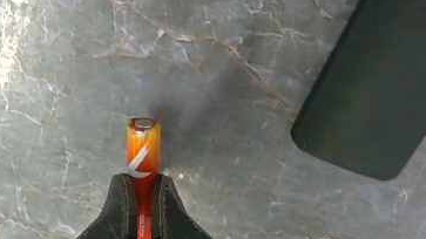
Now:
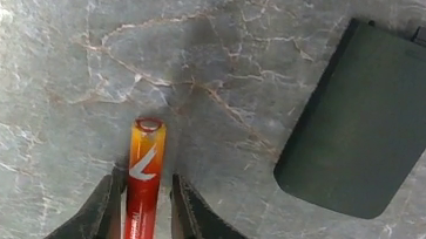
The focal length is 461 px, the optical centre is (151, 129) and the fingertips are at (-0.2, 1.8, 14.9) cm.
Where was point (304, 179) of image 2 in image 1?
[321, 140]
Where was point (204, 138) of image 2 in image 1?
[223, 95]
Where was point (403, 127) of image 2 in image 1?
[420, 87]
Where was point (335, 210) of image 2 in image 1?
[351, 171]
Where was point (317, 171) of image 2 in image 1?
[334, 132]
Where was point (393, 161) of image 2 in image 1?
[410, 123]
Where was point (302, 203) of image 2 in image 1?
[318, 163]
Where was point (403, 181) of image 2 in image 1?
[418, 144]
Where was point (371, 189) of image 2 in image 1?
[387, 152]
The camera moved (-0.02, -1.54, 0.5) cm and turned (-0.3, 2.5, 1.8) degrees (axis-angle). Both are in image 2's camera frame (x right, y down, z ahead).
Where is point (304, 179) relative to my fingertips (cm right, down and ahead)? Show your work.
Match in image 1: (321, 140)
Lens distortion: small
Corrected for the turn = (321, 140) rotated by (0.3, -2.5, -1.8) degrees = (299, 132)
Disparity in y = 132 − 179 = -47 px
Pixels from centre = 132 − 129 = 3 px
Depth = (focal length × move down − pixels from centre × move ahead) ÷ disparity = (461 × (-1.54) − 3 × 0.5) ÷ (-47) = (-709.94 − 1.5) ÷ (-47) = -711.44 ÷ (-47) = 15.1 cm
Right of the camera = (x − centre x) × depth ÷ focal length = (304 − 151) × 15.1 ÷ 461 = 5.0 cm
Down from the camera = (y − centre y) × depth ÷ focal length = (179 − 129) × 15.1 ÷ 461 = 1.6 cm
Offset = (right, down, depth) − fingertips = (5.0, 1.6, 15.1) − (-0.2, 1.8, 14.9) = (5.2, -0.2, 0.2) cm
Is that point where the fingertips would close? no
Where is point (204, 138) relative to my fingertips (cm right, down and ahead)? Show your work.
Match in image 1: (223, 95)
Lens distortion: small
Corrected for the turn = (223, 95) rotated by (0.3, -2.5, -1.8) degrees = (201, 91)
Disparity in y = 91 − 138 = -47 px
Pixels from centre = 91 − 129 = -38 px
Depth = (focal length × move down − pixels from centre × move ahead) ÷ disparity = (461 × (-1.54) − (-38) × 0.5) ÷ (-47) = (-709.94 − (-19)) ÷ (-47) = -690.94 ÷ (-47) = 14.7 cm
Right of the camera = (x − centre x) × depth ÷ focal length = (204 − 151) × 14.7 ÷ 461 = 1.7 cm
Down from the camera = (y − centre y) × depth ÷ focal length = (138 − 129) × 14.7 ÷ 461 = 0.3 cm
Offset = (right, down, depth) − fingertips = (1.7, 0.3, 14.7) − (-0.2, 1.8, 14.9) = (1.9, -1.5, -0.2) cm
Is that point where the fingertips would close? maybe
